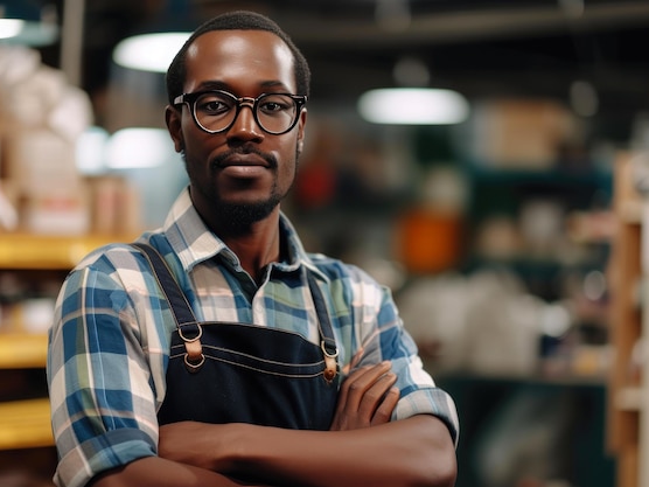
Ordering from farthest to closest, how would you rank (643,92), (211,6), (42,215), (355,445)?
(643,92) > (211,6) > (42,215) > (355,445)

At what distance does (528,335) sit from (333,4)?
13.9 feet

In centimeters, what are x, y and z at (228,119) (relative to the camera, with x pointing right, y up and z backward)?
(-16, 21, -188)

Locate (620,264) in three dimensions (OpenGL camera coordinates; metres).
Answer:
(1.24, -0.09, -4.68)

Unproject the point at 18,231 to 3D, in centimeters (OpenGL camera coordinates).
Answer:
(-109, 4, -397)

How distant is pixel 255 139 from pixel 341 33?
27.8ft

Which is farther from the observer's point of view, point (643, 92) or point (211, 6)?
point (643, 92)

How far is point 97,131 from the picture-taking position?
686 cm

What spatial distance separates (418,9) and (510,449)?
4325 millimetres

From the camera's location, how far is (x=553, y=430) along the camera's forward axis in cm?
723

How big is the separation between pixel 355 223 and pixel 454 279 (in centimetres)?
353

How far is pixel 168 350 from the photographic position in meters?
1.81

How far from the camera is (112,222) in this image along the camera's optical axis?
437 cm

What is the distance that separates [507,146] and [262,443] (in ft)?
26.9

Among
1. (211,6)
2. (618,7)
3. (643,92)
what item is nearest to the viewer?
(211,6)

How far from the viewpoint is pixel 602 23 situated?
979cm

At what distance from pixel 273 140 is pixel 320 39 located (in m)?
8.59

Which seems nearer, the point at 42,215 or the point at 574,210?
the point at 42,215

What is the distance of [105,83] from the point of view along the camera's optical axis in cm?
711

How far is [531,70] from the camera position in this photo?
39.5ft

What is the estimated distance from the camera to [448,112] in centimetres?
1149

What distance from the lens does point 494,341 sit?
24.5 ft

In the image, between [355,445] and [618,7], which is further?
[618,7]
